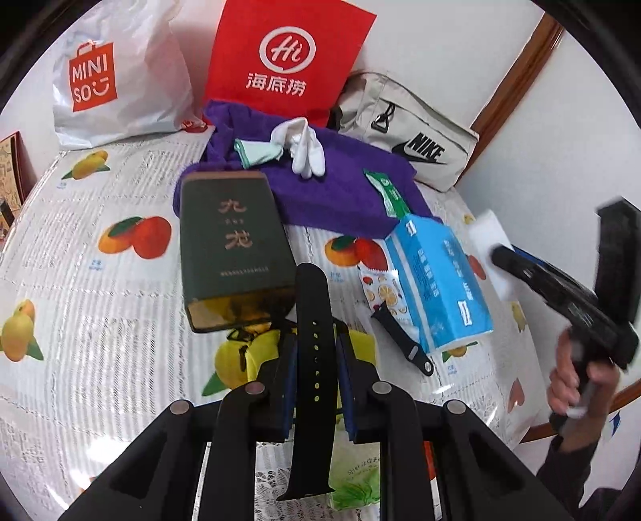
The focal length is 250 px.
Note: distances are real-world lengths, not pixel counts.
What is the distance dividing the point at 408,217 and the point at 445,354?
169 millimetres

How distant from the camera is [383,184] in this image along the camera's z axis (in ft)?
1.285

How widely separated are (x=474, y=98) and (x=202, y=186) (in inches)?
30.03

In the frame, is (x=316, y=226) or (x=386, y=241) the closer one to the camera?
(x=316, y=226)

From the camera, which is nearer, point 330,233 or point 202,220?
point 202,220

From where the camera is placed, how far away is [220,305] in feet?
0.478

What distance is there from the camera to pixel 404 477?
1.65 inches

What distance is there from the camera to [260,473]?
5.32 inches

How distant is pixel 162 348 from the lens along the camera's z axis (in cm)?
15.9

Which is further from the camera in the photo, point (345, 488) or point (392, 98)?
point (392, 98)

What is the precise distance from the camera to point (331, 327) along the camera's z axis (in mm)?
115

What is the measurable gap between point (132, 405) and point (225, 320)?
0.104 metres

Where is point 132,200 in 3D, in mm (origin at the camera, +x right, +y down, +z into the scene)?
(-207, -88, 210)

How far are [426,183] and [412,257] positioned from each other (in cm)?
32.4

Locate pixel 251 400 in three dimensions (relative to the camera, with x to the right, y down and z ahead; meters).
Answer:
(-0.021, 0.040, 0.072)

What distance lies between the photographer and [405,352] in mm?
228

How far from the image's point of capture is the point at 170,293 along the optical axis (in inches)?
7.20
